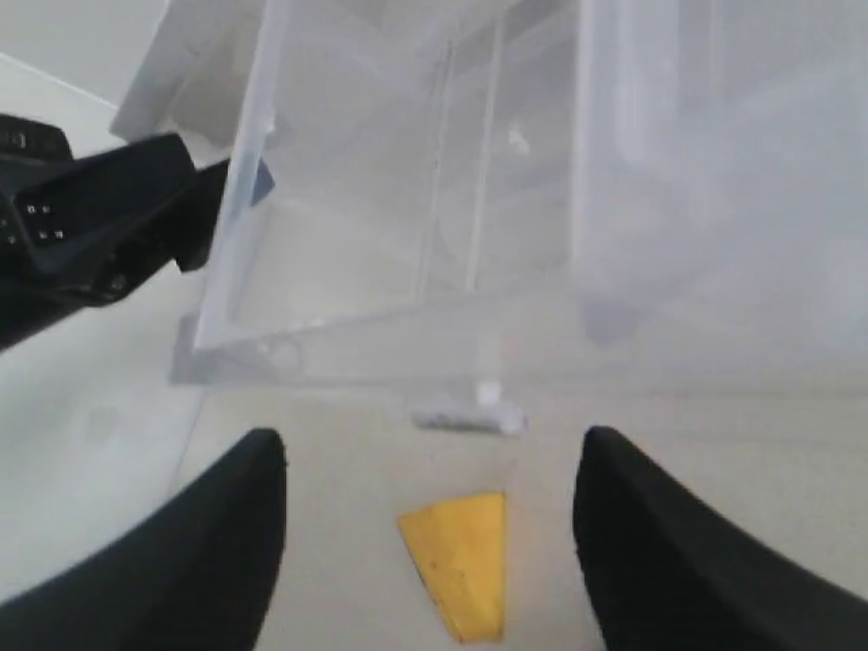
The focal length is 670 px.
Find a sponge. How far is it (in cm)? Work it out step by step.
Position in the image: (461, 559)
Opposite edges: (417, 567), (506, 567)
Size in pixels = 506 - 417 = 89 px
True size ≈ 4.4 cm
Distance from the camera = focal length * true size / size in pixels = 670 * 4.4 / 89 = 33.1 cm
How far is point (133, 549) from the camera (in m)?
0.077
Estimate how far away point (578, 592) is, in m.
0.288
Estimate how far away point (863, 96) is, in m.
0.202
